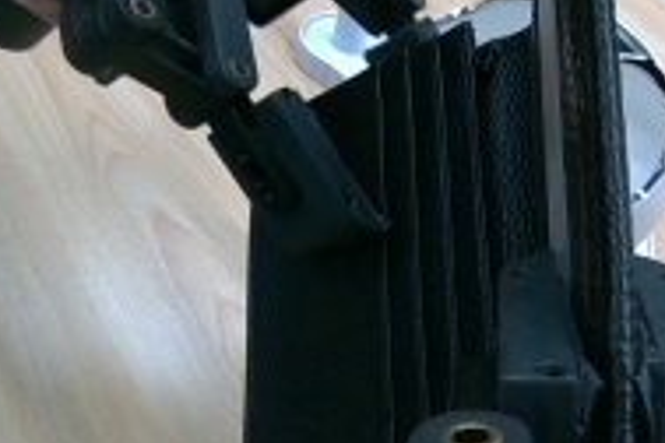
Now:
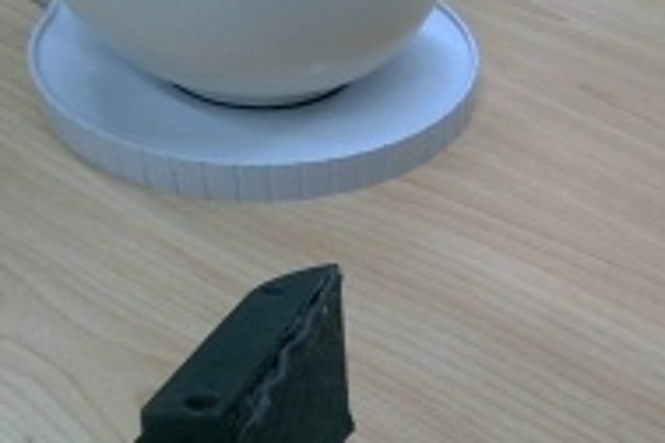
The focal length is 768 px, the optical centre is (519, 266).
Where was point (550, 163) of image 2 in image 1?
out of view
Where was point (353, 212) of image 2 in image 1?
hidden
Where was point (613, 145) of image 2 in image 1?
out of view
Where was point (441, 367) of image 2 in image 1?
out of view
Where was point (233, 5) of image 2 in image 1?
hidden
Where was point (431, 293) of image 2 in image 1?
out of view
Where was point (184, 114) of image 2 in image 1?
hidden
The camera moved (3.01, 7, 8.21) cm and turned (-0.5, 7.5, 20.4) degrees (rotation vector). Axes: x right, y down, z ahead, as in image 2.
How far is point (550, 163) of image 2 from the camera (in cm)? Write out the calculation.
In image 1: out of view, so can't triangulate
Estimated depth ≈ 29.4 cm
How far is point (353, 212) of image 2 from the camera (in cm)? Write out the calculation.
In image 1: hidden, so can't triangulate
Estimated depth ≈ 25.8 cm
